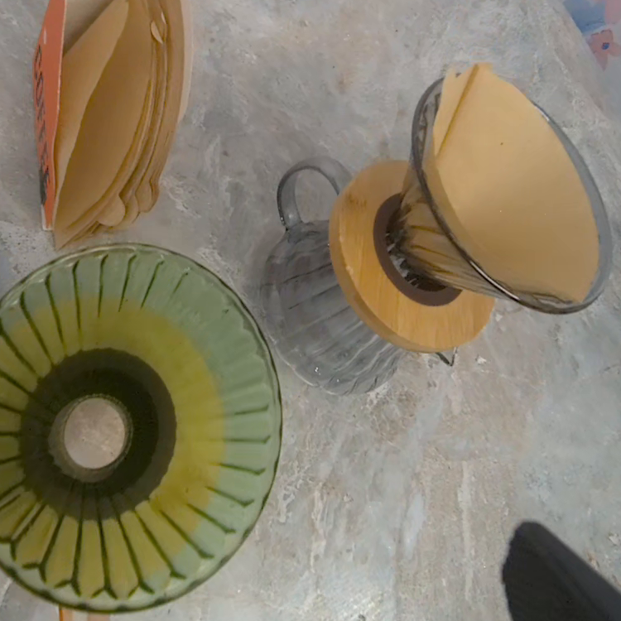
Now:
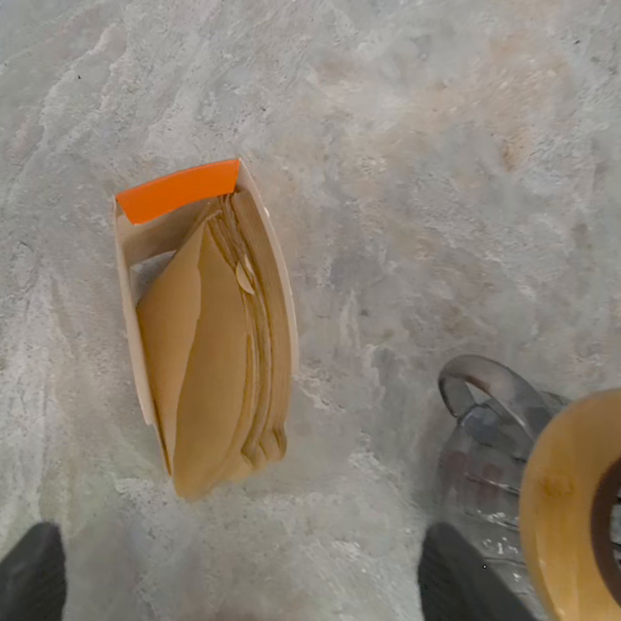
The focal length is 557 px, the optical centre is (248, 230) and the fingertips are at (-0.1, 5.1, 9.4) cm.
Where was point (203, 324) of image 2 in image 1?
[120, 49]
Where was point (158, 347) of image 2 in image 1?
[75, 68]
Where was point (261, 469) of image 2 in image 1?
[131, 221]
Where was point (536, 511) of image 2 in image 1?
[341, 213]
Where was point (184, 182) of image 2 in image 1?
out of view
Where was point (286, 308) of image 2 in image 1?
[183, 73]
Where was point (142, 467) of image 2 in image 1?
[17, 215]
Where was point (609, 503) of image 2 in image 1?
[385, 227]
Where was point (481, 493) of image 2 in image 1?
[295, 285]
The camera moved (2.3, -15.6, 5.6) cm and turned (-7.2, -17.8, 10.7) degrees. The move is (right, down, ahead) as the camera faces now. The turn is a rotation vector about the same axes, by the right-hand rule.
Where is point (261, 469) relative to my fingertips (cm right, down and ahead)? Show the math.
In image 1: (131, 221)
Lens distortion: small
Corrected for the turn = (131, 221) rotated by (7.2, 17.8, -10.7) degrees = (299, 157)
Disparity in y = 157 - 469 = -312 px
Pixels from centre = 157 - 230 = -73 px
Depth = (focal length * move down - pixels from centre * move ahead) / disparity = (557 * (-15.6) - (-73) * 5.6) / (-312) = (-8689.2 - (-408.8)) / (-312) = -8280.4 / (-312) = 26.5 cm
Right of the camera ≈ 0.6 cm
Down from the camera ≈ 10.6 cm
Offset = (right, down, depth) - fingertips = (0.6, 10.6, 26.5) - (-0.1, 5.1, 9.4) = (0.7, 5.5, 17.1) cm
Would the fingertips close on that exact spot? no
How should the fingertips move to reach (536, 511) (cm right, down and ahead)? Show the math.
In image 1: (341, 213)
Lens distortion: small
Corrected for the turn = (341, 213) rotated by (7.2, 17.8, -10.7) degrees = (525, 100)
Disparity in y = 100 - 511 = -411 px
Pixels from centre = 100 - 230 = -130 px
Depth = (focal length * move down - pixels from centre * move ahead) / disparity = (557 * (-15.6) - (-130) * 5.6) / (-411) = (-8689.2 - (-728)) / (-411) = -7961.2 / (-411) = 19.4 cm
Right of the camera ≈ 10.1 cm
Down from the camera ≈ 9.1 cm
Offset = (right, down, depth) - fingertips = (10.1, 9.1, 19.4) - (-0.1, 5.1, 9.4) = (10.2, 4.0, 10.0) cm
Would the fingertips close on that exact spot? no
